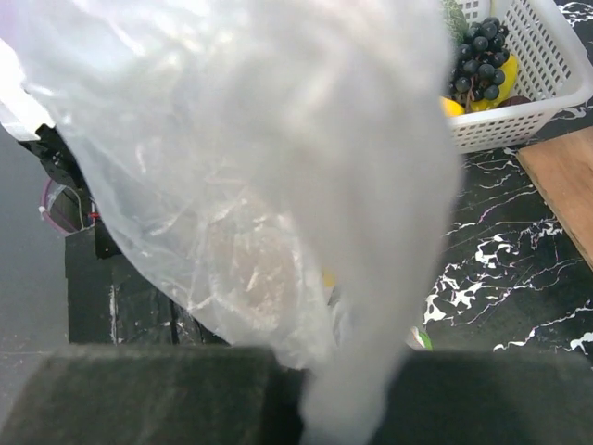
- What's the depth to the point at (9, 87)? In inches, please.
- Approx. 15.8in
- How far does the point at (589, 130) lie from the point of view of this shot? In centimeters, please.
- Approx. 45.1cm
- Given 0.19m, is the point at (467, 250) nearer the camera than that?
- No
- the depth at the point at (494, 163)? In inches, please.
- Approx. 18.6in
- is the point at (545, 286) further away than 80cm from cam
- No
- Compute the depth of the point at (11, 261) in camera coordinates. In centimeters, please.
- Approx. 55.4cm
